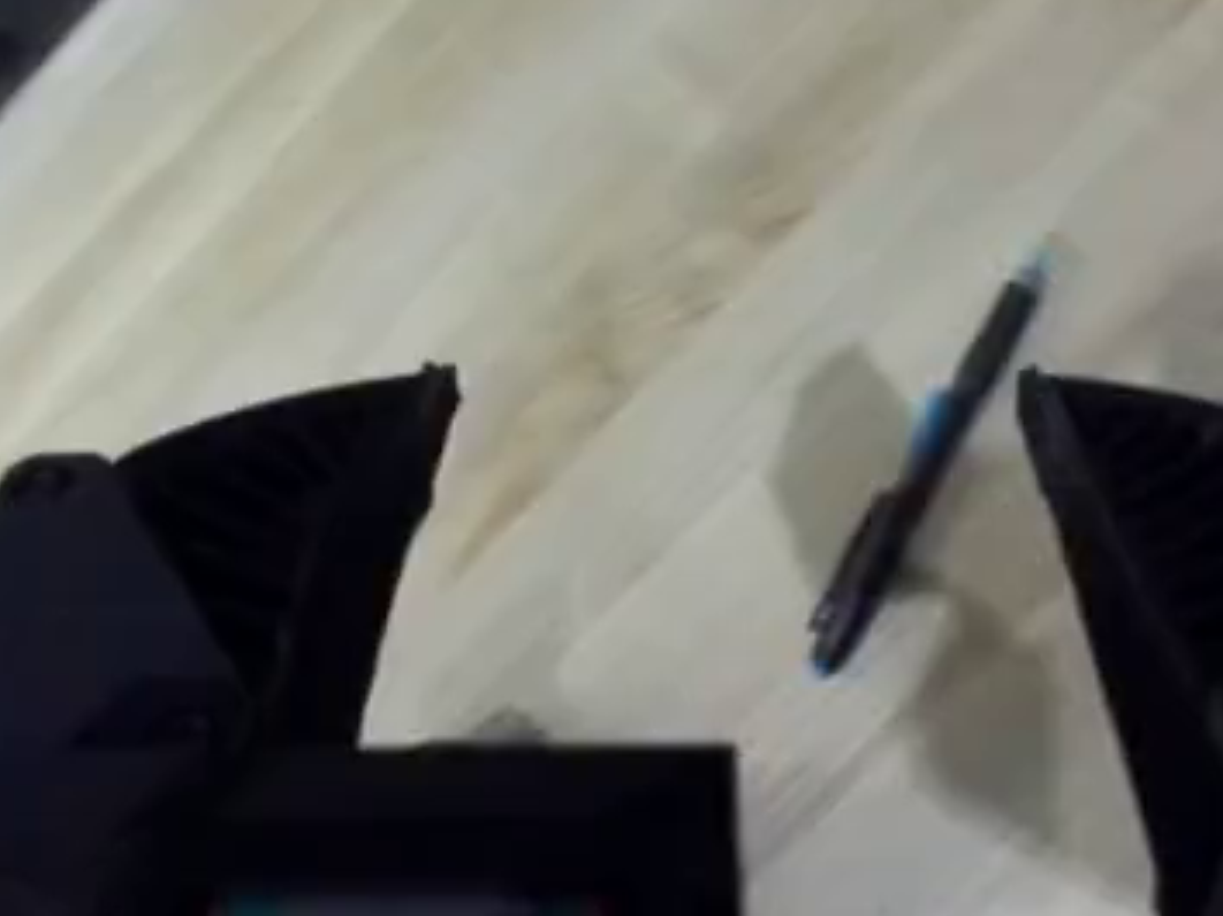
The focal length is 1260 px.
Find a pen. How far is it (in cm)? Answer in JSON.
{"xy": [924, 475], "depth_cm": 37.7}
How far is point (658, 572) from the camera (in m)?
0.407
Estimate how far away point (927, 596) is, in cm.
37.6
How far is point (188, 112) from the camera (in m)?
0.525
